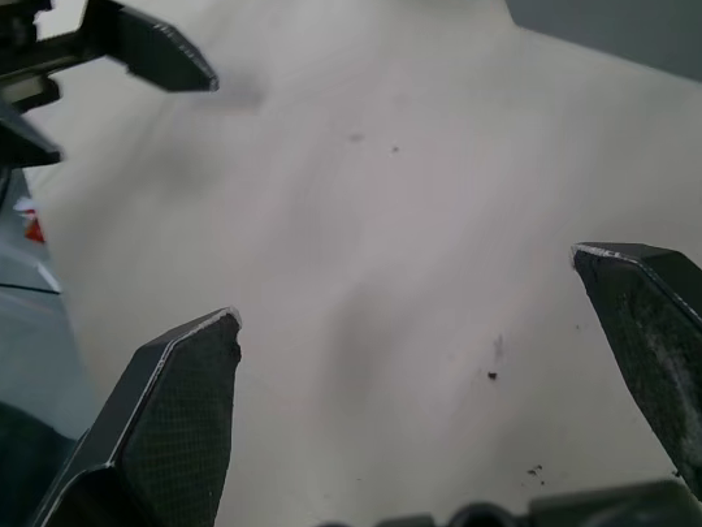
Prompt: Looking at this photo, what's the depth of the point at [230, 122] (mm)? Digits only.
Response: 222

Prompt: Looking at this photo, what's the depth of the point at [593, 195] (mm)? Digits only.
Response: 133

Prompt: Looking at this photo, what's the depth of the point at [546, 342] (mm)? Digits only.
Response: 121

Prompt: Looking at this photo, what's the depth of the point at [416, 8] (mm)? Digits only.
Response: 206

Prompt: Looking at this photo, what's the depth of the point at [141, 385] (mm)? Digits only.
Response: 71

